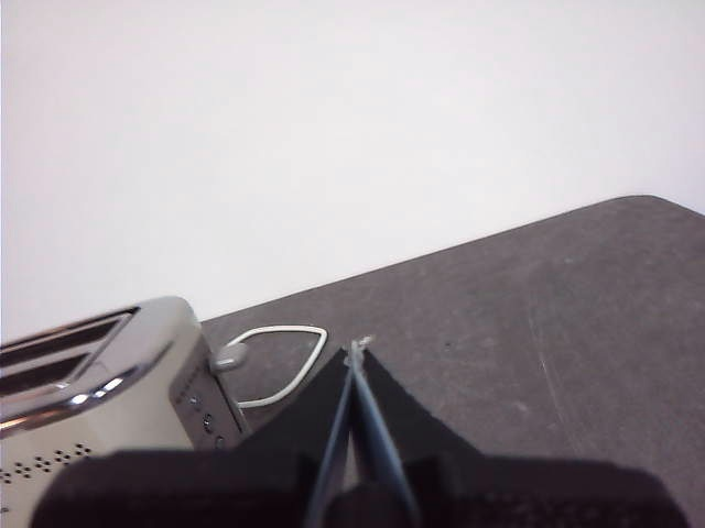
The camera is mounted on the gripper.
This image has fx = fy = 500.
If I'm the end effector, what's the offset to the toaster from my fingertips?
15.3 cm to the left, 10.7 cm down and 14.4 cm forward, relative to the hand.
